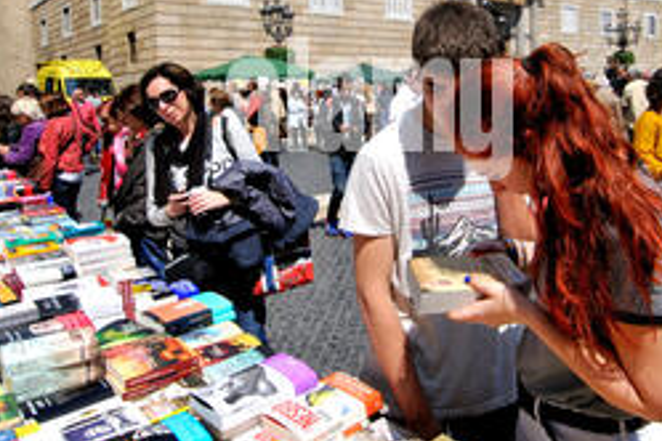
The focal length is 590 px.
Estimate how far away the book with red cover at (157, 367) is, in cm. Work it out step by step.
Endpoints: (107, 382), (190, 348)
Actual size ≈ 28.5 cm
Size in the image = √((190 − 107)² + (382 − 348)²) = 90 px
Distance = focal length × actual size / size in the image = 590 × 28.5 / 90 = 186.8 cm
